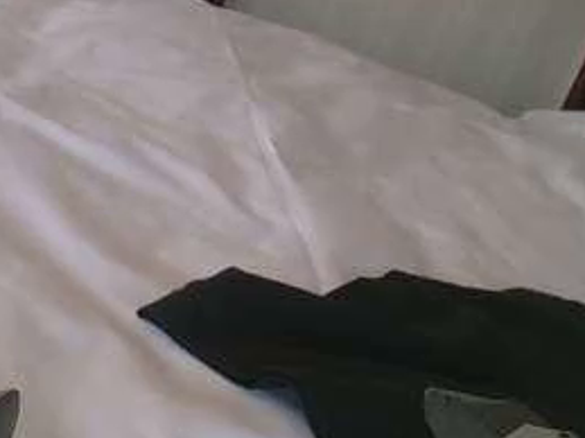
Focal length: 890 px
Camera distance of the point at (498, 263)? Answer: 66.1 centimetres
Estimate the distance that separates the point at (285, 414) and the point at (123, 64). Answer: 54.7 centimetres
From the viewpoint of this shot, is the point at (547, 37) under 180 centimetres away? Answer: No
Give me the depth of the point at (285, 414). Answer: 34.7 centimetres
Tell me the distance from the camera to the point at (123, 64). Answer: 82.3 centimetres
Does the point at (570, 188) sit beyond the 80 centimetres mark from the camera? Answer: Yes
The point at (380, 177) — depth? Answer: 77.5 centimetres
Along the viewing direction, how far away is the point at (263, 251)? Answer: 50.0 centimetres
